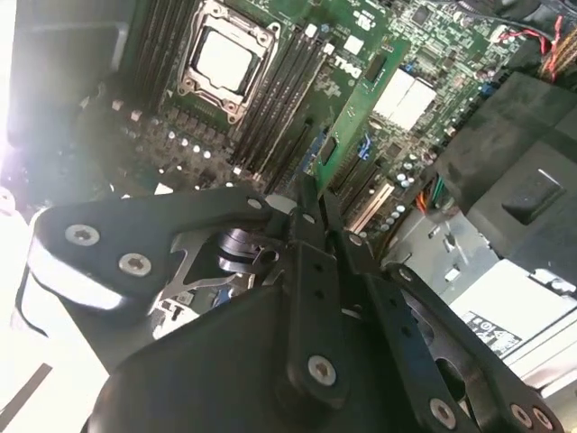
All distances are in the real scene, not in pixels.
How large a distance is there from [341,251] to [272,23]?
0.260 meters

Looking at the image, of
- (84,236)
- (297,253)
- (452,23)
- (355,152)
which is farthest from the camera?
(355,152)

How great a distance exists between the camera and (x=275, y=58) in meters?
0.324

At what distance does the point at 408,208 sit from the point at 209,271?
31.2cm

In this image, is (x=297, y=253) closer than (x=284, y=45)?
Yes

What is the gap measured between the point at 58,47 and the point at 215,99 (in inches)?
5.23

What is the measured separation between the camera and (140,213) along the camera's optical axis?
0.289ft

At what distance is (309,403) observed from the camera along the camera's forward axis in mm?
61

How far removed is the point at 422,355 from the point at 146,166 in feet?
1.247

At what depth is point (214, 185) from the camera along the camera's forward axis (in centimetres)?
39.9

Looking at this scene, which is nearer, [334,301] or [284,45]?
[334,301]

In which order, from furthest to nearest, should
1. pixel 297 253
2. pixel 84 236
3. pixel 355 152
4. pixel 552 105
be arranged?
pixel 355 152
pixel 552 105
pixel 297 253
pixel 84 236

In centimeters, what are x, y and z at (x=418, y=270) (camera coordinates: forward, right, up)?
(31.7, 11.7, -5.0)

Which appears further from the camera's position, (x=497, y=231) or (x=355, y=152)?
(x=355, y=152)

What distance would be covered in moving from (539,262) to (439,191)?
0.382ft

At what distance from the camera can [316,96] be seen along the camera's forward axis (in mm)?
339

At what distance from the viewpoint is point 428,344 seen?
0.351 ft

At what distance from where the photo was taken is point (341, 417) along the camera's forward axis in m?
0.066

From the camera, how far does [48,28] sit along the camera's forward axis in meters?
0.238

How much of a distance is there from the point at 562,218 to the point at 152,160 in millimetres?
368

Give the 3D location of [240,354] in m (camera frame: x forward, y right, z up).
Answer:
(0.070, -0.009, -0.027)

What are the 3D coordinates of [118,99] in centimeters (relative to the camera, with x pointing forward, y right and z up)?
(35.3, -16.8, 11.4)

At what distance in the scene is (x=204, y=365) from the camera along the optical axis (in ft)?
0.211
